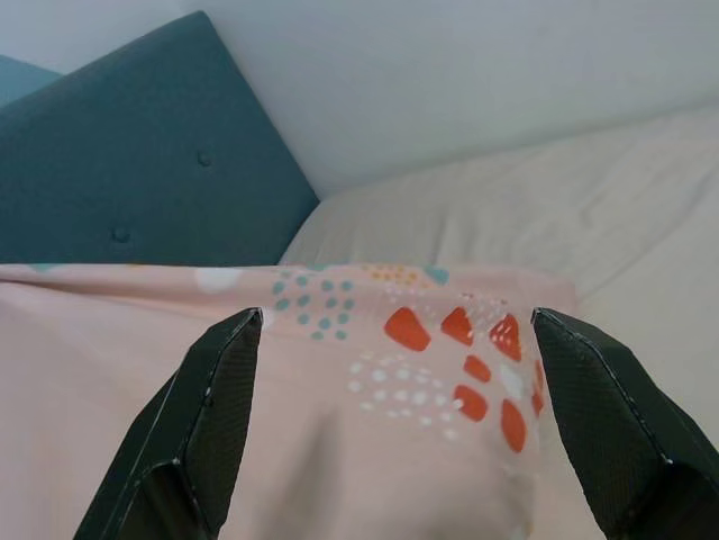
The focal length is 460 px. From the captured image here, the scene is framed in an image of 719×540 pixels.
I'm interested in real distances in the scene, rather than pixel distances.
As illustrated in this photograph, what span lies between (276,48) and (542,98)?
50.2 cm

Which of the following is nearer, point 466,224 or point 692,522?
point 692,522

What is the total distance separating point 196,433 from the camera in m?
0.071

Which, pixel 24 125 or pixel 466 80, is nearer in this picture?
pixel 24 125

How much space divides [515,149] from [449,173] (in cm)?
12.8

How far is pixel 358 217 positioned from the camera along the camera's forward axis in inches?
36.13

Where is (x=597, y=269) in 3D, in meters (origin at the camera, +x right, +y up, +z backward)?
(0.289, -0.007, -0.556)

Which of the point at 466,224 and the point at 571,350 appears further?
the point at 466,224

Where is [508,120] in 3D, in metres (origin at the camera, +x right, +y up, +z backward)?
(0.272, 0.262, -0.839)

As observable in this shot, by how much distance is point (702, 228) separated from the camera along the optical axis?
53.3 cm

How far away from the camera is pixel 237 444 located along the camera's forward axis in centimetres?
8.9

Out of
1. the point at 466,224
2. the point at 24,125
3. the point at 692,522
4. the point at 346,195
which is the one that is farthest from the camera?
the point at 346,195

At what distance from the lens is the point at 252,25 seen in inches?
33.91

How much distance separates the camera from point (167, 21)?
0.886 meters

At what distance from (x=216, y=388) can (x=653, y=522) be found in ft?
0.251

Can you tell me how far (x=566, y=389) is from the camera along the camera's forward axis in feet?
0.296

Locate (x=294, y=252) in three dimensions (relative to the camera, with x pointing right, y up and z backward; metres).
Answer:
(-0.135, 0.022, -0.934)

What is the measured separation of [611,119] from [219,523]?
0.906 metres

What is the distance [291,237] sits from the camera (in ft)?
3.223

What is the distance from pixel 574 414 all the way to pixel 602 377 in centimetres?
1.2

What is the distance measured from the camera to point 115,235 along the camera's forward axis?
66.7cm

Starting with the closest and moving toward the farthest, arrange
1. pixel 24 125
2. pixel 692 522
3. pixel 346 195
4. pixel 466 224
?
pixel 692 522
pixel 24 125
pixel 466 224
pixel 346 195

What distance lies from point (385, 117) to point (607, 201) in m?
0.441
